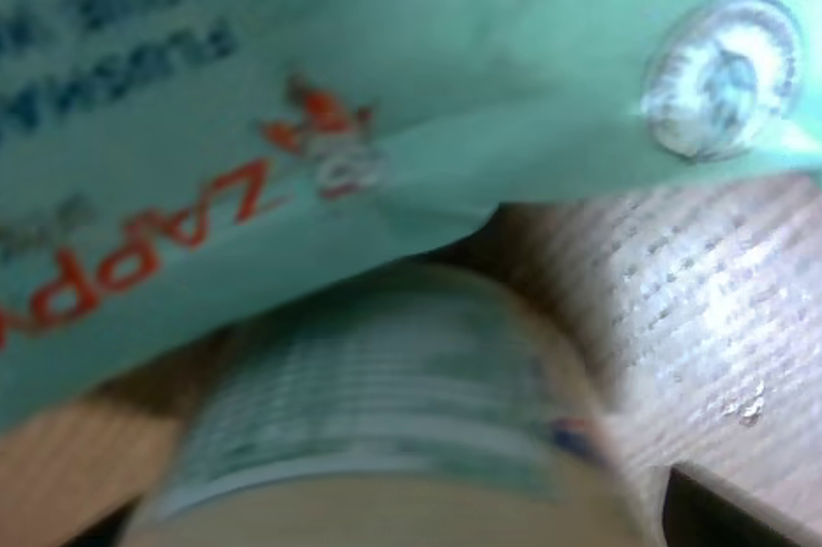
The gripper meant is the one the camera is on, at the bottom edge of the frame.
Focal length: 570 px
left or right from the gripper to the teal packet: Left
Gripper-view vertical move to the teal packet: Up
